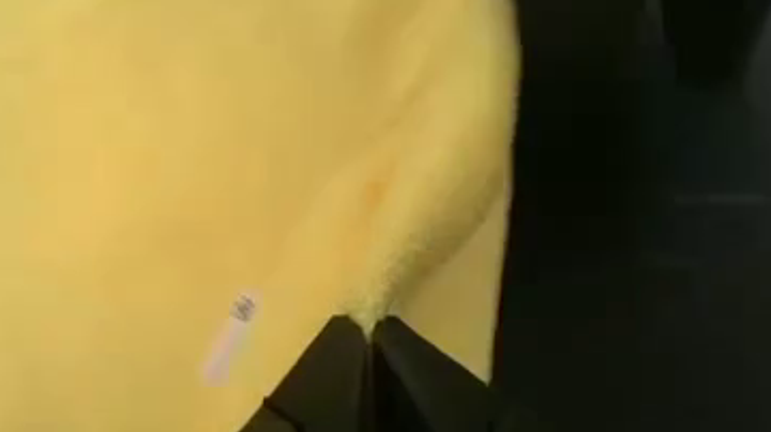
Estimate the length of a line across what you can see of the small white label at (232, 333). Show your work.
True size ≈ 2.2 cm
Edges: (209, 384), (251, 295)
Apparent size = √((251 − 209)² + (384 − 295)²) = 98 px
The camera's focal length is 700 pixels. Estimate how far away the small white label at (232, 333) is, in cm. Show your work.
Depth = focal length × true size ÷ apparent size = 700 × 2.2 ÷ 98 = 15.7 cm
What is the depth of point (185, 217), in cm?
17.1
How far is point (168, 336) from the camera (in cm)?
16.2
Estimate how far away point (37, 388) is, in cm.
16.1
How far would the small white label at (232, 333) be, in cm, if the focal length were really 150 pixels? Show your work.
Depth = focal length × true size ÷ apparent size = 150 × 2.2 ÷ 98 = 3.4 cm
